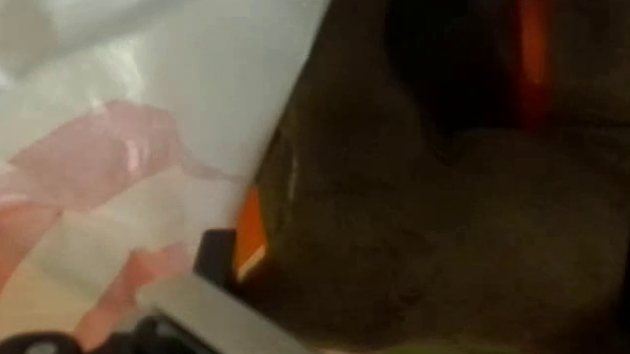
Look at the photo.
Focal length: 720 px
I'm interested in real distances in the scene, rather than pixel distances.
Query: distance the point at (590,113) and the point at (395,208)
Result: About 5.5 cm
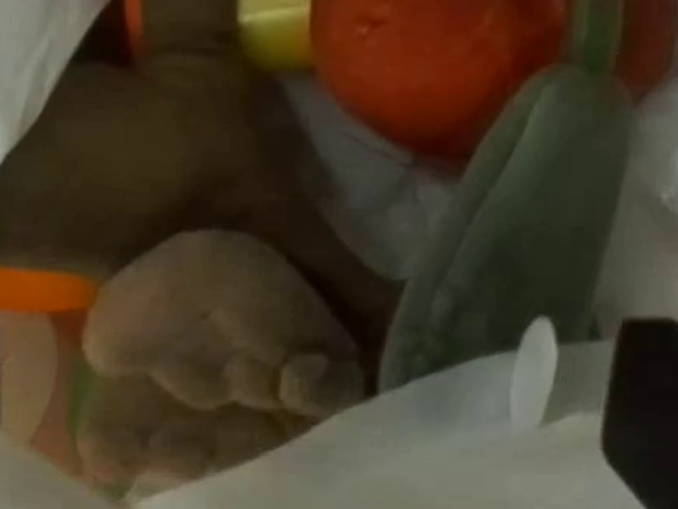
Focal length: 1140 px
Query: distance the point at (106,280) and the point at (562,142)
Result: About 11.1 cm
